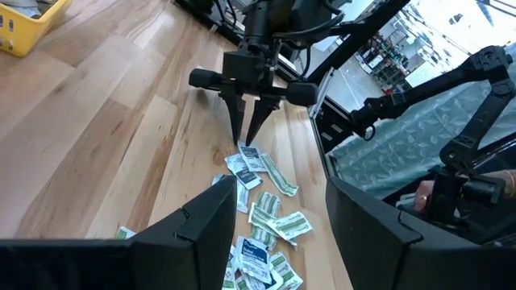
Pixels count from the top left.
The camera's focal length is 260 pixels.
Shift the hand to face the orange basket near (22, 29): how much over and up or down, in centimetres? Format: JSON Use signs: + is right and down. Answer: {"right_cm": -22.7, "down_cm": -7.6}
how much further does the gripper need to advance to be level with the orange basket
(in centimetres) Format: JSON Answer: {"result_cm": 16.1}
